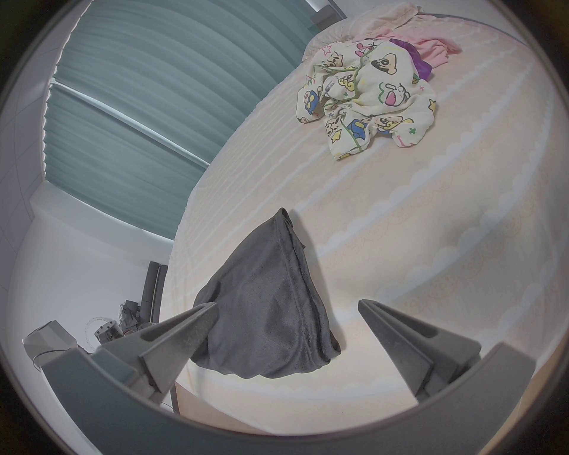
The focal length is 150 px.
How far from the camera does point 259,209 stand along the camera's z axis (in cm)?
31.3

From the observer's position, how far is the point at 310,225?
20.6cm

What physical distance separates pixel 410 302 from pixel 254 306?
7.12 inches

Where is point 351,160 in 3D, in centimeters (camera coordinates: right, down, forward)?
(9.4, -9.3, 19.3)

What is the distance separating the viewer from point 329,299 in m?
0.151

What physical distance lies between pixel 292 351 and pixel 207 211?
62.4 centimetres

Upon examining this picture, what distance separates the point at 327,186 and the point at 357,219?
0.072m

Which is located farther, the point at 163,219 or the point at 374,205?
the point at 163,219

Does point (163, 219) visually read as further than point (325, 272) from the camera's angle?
Yes

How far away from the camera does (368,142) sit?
17.2cm

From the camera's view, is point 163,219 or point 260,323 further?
point 163,219

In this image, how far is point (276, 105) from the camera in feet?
1.865

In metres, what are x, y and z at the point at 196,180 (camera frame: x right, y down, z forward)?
(-1.030, -0.557, 1.609)

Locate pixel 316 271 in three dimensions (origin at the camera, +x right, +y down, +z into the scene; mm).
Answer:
(39, 51, 175)

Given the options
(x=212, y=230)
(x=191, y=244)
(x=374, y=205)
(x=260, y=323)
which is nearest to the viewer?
(x=374, y=205)

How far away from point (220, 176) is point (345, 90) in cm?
63.7

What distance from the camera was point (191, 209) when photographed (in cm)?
95.2

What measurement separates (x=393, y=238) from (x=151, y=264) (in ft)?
8.903

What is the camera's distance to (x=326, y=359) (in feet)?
0.371

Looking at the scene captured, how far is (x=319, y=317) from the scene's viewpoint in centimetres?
13.9

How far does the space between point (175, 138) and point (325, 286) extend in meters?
1.787

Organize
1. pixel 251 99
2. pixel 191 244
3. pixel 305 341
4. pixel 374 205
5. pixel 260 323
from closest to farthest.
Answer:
1. pixel 305 341
2. pixel 374 205
3. pixel 260 323
4. pixel 191 244
5. pixel 251 99

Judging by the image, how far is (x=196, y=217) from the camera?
73.0 cm
